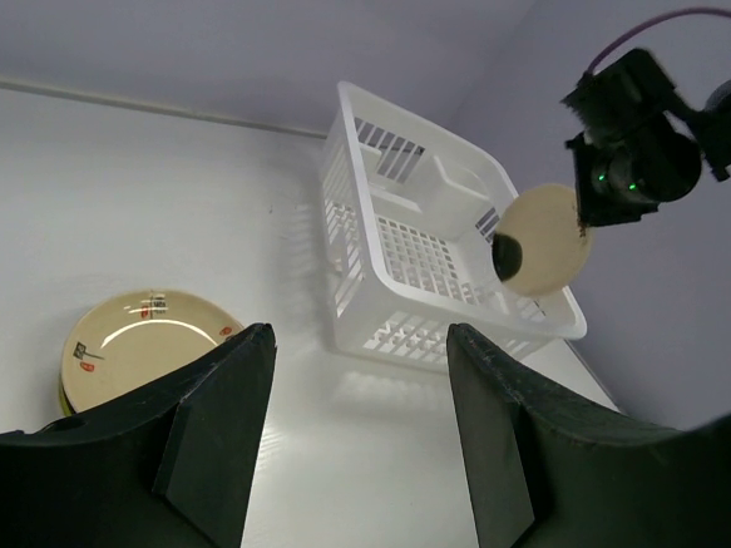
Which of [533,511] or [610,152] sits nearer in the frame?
[533,511]

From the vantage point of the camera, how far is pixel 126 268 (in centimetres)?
48.5

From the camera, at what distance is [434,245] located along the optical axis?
80.2cm

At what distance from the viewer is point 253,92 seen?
2.550 ft

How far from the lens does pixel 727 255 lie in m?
0.698

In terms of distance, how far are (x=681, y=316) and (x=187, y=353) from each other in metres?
0.726

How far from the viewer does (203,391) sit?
93 mm

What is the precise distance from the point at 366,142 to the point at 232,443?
0.679 metres

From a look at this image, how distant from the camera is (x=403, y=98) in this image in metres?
0.941

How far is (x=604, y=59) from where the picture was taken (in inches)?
31.76

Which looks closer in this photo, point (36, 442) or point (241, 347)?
point (36, 442)

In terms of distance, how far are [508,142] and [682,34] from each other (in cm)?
32.6

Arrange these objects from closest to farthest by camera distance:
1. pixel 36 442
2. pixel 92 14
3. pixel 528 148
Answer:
1. pixel 36 442
2. pixel 92 14
3. pixel 528 148

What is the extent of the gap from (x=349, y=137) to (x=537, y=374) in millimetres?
540

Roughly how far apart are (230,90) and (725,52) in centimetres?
72.3

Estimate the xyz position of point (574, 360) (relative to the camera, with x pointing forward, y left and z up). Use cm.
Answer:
(80.7, -35.0, -14.5)

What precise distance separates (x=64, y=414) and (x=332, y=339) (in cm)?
27.1

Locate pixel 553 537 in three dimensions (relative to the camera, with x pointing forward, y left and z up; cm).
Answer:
(6.5, -2.5, -3.6)

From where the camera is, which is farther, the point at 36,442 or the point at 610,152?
the point at 610,152

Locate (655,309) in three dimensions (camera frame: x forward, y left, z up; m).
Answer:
(0.779, -0.471, -0.057)

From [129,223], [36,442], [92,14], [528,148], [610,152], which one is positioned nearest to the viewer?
[36,442]

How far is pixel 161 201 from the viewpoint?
571mm

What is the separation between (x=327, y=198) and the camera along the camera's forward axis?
697 mm
